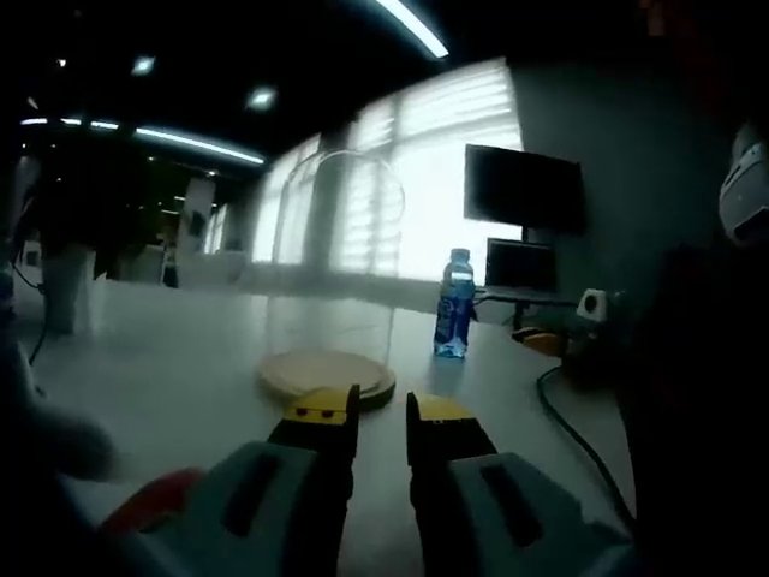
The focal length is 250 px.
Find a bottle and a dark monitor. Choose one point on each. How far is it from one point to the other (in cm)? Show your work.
Bottle: pixel (458, 287), depth ~ 46.7 cm
Dark monitor: pixel (532, 191), depth ~ 103.3 cm
Offset in the image plane ~ 70.7 cm
Depth offset = 103.3 - 46.7 = 56.6 cm
Total distance = sqrt(offset in the image plane**2 + depth offset**2) = sqrt(70.7**2 + 56.6**2) = 90.6 cm
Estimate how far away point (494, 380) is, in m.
0.345
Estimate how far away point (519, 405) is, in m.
0.254
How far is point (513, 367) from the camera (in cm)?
41.3
